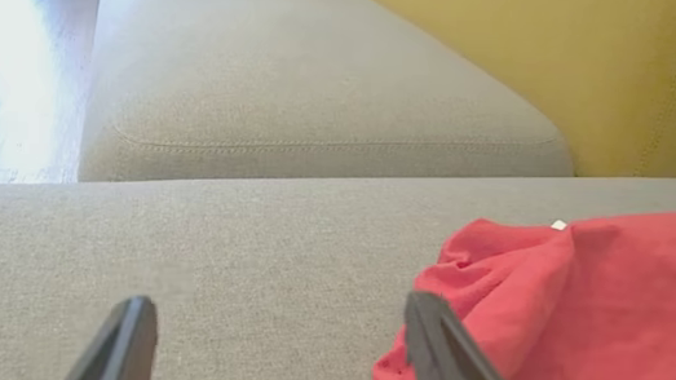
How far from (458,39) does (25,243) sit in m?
0.91

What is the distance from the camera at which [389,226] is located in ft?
1.39

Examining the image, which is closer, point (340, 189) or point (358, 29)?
point (340, 189)

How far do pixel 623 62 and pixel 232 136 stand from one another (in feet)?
1.50

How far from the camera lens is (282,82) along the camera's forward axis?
0.74 m

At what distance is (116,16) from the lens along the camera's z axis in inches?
40.45

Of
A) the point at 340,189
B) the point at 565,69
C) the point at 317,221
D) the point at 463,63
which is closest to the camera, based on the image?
the point at 317,221

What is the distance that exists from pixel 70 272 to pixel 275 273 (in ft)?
0.38

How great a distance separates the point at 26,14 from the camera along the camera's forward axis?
93.81 inches

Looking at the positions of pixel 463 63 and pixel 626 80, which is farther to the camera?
pixel 463 63

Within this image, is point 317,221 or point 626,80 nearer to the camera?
point 317,221

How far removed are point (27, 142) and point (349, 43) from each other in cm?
86.0

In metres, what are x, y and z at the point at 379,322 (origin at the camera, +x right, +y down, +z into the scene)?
(0.021, 0.069, 0.326)

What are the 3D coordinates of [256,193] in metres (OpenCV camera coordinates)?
(-0.061, 0.003, 0.470)

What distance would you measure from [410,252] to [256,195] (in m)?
0.13

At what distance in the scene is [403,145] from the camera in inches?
27.68

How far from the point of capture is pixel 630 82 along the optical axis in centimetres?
76.5

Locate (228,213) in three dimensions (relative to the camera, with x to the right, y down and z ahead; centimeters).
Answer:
(-7.5, 1.6, 42.4)

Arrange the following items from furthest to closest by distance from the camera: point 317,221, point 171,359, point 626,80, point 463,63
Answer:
point 463,63 > point 626,80 > point 317,221 > point 171,359

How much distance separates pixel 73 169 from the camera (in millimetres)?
1305

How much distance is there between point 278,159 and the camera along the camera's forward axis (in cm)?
65.6

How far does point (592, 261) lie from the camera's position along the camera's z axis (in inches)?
10.58

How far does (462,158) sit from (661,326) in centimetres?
47.6
